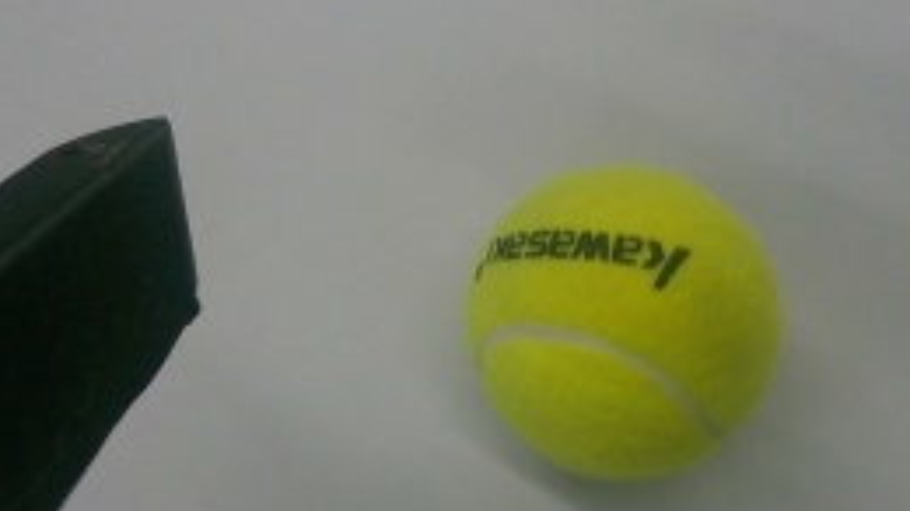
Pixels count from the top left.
The yellow-green tennis ball has a width of 2.3 in.
